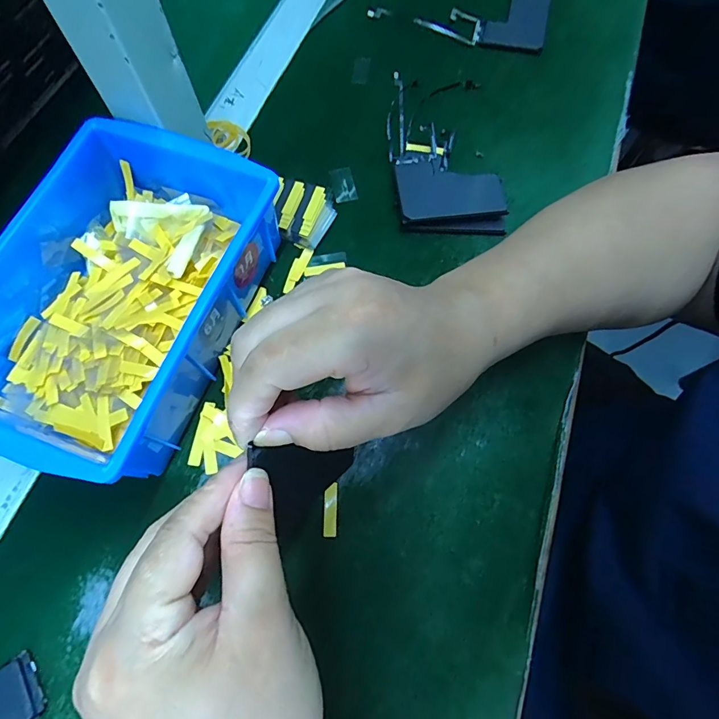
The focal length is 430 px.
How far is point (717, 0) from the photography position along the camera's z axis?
0.499m

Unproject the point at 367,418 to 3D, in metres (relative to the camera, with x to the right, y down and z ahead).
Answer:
(0.003, 0.022, 0.163)

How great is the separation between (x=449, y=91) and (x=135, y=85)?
254mm

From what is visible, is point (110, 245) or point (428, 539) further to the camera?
point (110, 245)

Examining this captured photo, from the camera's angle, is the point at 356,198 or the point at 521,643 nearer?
the point at 521,643

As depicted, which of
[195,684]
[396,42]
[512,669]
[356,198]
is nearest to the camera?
[195,684]

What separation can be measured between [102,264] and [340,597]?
26.0cm

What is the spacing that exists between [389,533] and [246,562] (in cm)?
11.8

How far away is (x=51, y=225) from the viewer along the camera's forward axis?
26.9 cm

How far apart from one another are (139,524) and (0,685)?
0.305 ft

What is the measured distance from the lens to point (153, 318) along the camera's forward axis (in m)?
0.262

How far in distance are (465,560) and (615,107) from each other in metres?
0.418

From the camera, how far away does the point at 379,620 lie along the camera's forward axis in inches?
8.96

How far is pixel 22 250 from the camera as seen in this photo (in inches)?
10.26

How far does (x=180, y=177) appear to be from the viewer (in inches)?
11.26

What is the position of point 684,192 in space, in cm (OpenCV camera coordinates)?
(18.6, -9.6, 24.4)

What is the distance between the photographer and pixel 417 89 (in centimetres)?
36.6

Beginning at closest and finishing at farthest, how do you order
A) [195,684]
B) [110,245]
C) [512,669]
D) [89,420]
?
[195,684] → [512,669] → [89,420] → [110,245]

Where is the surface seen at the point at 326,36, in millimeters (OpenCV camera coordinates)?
(-31, -308, 406)

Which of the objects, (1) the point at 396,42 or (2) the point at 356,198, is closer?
(2) the point at 356,198

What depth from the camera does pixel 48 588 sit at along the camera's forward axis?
0.780 feet

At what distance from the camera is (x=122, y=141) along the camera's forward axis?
27.2 centimetres

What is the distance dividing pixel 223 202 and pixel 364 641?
282 millimetres
